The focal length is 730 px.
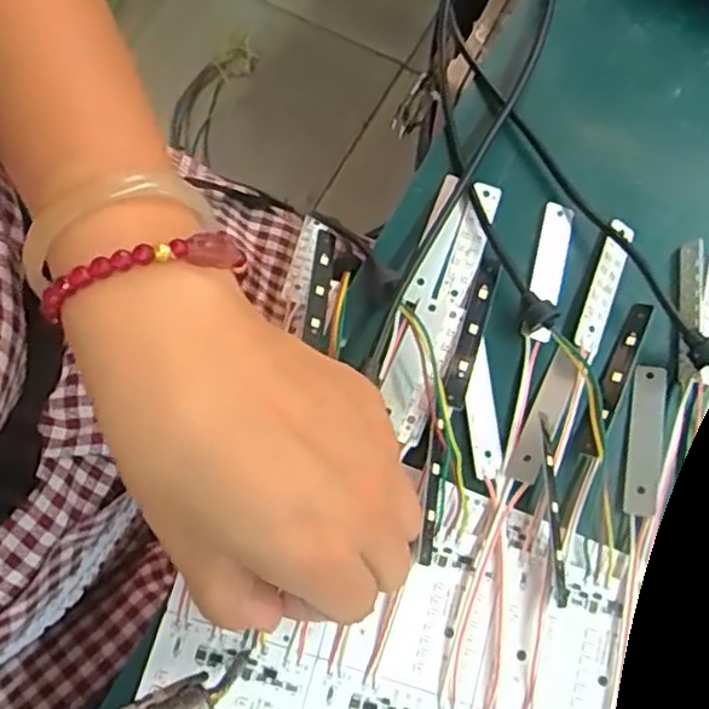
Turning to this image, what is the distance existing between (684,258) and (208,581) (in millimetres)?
225

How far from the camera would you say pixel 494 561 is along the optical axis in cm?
27.1

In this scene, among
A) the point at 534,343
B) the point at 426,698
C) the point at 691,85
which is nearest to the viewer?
the point at 426,698

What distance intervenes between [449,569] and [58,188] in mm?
185

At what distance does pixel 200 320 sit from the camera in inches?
8.27

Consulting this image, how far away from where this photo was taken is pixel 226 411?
20.5 cm

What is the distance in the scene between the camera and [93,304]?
8.00 inches

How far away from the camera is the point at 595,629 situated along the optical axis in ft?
0.872

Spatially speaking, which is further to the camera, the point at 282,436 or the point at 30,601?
the point at 30,601

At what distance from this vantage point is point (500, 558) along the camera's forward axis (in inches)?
10.68

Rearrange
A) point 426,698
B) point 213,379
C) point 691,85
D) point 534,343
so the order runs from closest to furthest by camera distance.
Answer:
point 213,379
point 426,698
point 534,343
point 691,85

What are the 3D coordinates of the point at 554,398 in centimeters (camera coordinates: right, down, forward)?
(8.5, 1.9, 31.0)

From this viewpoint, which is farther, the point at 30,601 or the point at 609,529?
the point at 30,601

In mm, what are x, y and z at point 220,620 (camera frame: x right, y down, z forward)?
(-44, 87, 239)

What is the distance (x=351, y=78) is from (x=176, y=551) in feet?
3.390

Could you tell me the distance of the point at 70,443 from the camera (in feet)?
1.053

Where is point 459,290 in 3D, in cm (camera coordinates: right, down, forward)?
(4.3, -2.6, 30.1)

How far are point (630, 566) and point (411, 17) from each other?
3.423 ft

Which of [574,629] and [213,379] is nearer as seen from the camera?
[213,379]

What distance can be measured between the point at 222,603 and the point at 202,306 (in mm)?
96

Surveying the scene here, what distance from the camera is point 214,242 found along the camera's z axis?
214 mm

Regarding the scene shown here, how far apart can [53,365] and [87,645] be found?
0.142 m

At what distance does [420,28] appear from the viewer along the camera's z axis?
111.6 cm
